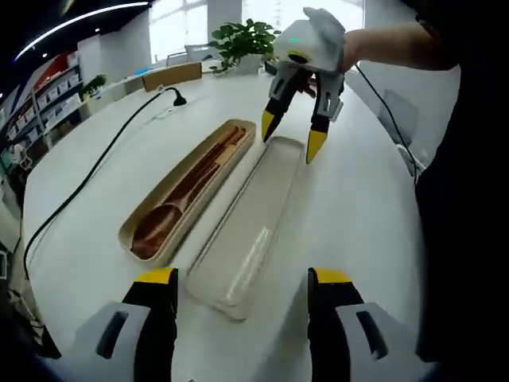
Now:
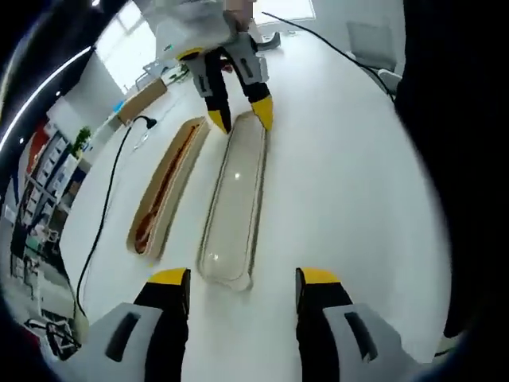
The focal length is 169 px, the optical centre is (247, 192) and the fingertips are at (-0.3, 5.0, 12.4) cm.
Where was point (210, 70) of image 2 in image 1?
[291, 80]
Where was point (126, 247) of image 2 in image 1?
[116, 238]
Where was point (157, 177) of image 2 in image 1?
[183, 164]
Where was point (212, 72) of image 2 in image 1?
[291, 82]
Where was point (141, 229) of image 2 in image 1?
[145, 224]
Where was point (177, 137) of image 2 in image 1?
[219, 130]
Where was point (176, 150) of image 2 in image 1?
[214, 143]
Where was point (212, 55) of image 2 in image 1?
[305, 71]
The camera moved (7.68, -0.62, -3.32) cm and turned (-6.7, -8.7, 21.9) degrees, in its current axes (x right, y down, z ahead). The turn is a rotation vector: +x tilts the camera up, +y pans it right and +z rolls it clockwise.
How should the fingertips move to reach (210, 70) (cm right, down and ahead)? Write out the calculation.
Same point in image 1: (291, 80)
Lens distortion: too large to triangulate
Depth ≈ 17.0 cm
Right of the camera ≈ -4.7 cm
Down from the camera ≈ -15.5 cm
From the fingertips = (right, down, depth) − fingertips = (-4.7, -15.5, 17.0) − (-0.3, 5.0, 12.4) = (-4.4, -20.5, 4.6) cm
Is that point where the fingertips would close? no
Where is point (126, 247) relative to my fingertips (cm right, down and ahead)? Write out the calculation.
Same point in image 1: (116, 238)
Lens distortion: too large to triangulate
Depth ≈ 16.5 cm
Right of the camera ≈ -15.3 cm
Down from the camera ≈ 7.1 cm
From the fingertips = (right, down, depth) − fingertips = (-15.3, 7.1, 16.5) − (-0.3, 5.0, 12.4) = (-15.0, 2.1, 4.1) cm
Is that point where the fingertips would close? no
